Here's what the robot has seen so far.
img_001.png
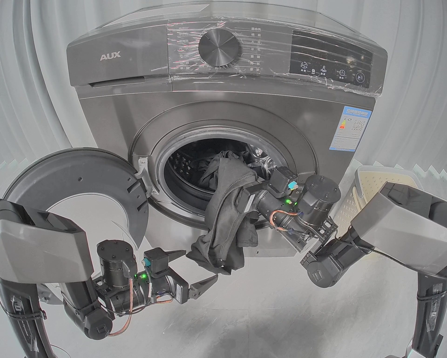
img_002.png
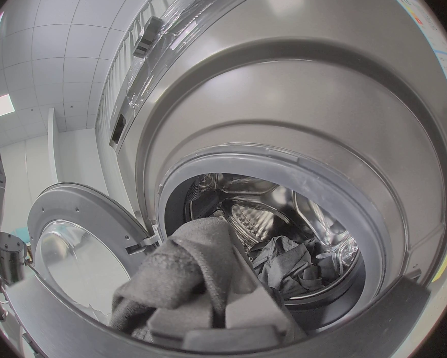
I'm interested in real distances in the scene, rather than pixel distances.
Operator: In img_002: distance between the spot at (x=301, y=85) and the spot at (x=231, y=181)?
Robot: 0.422 m
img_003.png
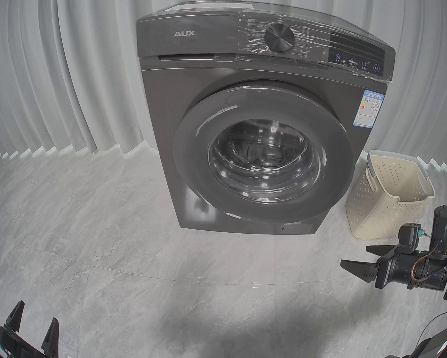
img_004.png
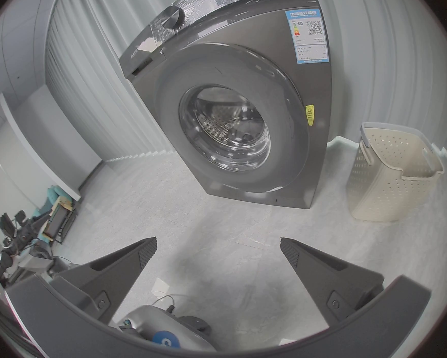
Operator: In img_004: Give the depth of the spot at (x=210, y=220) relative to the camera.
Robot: 0.749 m
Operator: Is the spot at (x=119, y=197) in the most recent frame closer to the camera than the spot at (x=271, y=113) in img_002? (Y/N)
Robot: N
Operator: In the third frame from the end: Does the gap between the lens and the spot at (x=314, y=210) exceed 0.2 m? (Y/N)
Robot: Y
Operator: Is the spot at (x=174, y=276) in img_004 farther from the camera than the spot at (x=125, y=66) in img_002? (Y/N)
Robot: N
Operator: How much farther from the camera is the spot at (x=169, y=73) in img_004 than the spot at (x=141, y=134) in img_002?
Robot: 0.128 m
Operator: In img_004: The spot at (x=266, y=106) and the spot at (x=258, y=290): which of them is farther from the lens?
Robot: The spot at (x=258, y=290)
